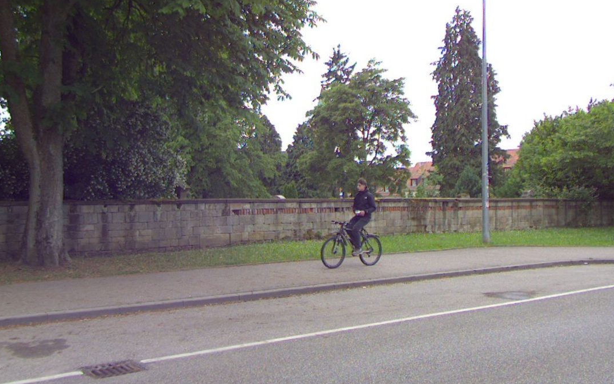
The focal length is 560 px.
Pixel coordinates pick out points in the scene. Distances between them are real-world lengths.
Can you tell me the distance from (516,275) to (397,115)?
46523mm

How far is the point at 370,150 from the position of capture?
63.0 m

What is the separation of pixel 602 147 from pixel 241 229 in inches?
875

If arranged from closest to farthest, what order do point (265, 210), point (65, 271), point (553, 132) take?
1. point (65, 271)
2. point (265, 210)
3. point (553, 132)

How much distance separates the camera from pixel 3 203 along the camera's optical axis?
12.5m

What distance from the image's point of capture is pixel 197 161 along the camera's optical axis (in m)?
36.9

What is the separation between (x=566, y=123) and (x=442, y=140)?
2547 cm

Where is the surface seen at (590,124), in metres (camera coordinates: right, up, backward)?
(12.33, 2.87, -26.08)

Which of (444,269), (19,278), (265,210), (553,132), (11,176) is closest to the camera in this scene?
(19,278)

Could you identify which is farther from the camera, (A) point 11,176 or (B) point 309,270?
(A) point 11,176

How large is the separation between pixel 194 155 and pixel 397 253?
81.3 feet

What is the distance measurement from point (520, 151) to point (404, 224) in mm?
16282

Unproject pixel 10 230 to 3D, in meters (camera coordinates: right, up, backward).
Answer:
(-6.89, -0.87, -12.57)

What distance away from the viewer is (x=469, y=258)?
13.8 m

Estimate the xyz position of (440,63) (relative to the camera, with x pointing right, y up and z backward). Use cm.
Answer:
(1316, 1231, -5767)

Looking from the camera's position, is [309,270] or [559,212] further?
[559,212]

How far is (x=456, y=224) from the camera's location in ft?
75.2

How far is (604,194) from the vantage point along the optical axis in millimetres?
31480

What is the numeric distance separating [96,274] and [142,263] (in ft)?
4.40

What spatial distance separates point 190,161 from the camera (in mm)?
35155

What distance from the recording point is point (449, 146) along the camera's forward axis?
184 feet

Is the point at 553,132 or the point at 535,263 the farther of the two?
the point at 553,132

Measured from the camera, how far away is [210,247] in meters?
14.4
